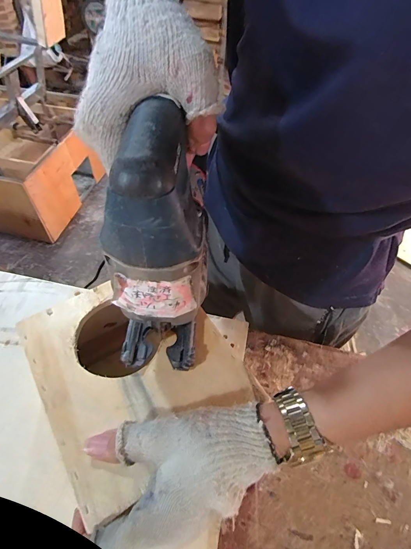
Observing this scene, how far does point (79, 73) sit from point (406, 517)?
2.663 metres

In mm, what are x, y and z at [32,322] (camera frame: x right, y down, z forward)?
(-172, 48, 301)

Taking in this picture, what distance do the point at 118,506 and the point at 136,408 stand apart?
6.6 cm

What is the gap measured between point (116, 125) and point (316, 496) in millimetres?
402

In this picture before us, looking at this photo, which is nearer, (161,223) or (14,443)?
(161,223)

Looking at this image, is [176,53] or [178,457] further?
[178,457]

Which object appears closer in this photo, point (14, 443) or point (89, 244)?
point (14, 443)

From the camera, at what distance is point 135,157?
0.141 m

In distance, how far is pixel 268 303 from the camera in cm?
46.7

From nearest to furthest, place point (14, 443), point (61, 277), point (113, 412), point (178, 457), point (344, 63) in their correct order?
point (344, 63)
point (178, 457)
point (113, 412)
point (14, 443)
point (61, 277)

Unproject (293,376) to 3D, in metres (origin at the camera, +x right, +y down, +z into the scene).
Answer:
(0.119, 0.138, 0.408)

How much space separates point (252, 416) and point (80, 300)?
8.26 inches

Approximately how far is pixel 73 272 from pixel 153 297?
1302 mm

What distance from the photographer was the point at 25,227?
143.4cm

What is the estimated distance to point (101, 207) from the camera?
5.413 feet

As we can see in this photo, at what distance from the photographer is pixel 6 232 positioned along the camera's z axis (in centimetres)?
152.4

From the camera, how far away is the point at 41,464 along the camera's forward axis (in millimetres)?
320

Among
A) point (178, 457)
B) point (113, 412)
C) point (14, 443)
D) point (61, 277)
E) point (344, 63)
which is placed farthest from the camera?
point (61, 277)

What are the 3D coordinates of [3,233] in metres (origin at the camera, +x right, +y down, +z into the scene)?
(-1.010, -0.204, 1.516)

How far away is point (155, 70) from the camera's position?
17.3 cm

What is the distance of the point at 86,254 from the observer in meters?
1.444

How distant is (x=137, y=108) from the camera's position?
175mm

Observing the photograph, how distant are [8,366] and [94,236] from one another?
1205 millimetres
